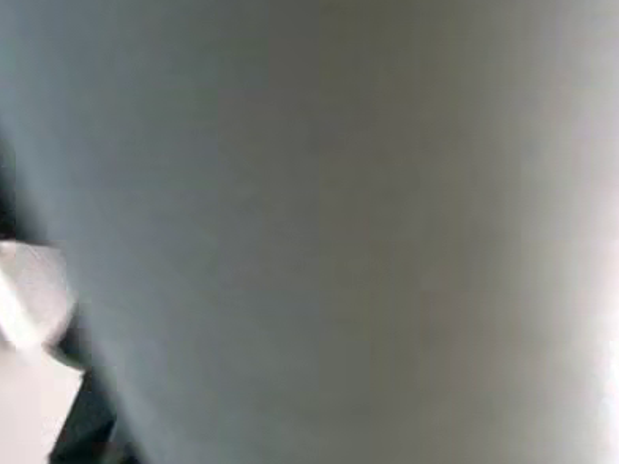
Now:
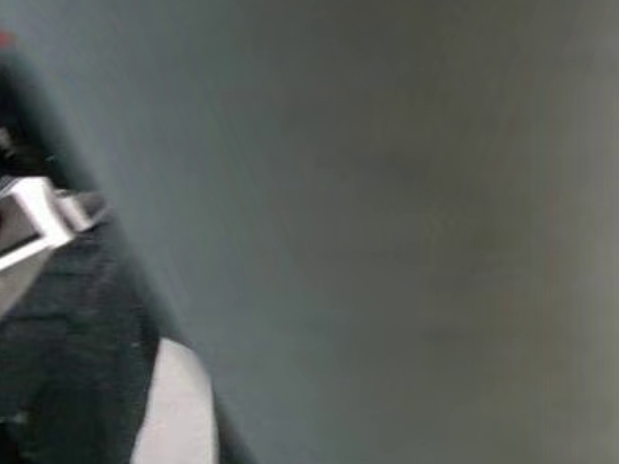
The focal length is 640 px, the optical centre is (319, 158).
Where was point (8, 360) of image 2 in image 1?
on the gripper
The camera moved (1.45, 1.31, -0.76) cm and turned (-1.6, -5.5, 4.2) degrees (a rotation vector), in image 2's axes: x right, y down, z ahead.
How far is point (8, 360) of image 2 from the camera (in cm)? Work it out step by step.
In image 1: it moves with the camera, so can't triangulate
Depth by eye ≈ 6.1 cm
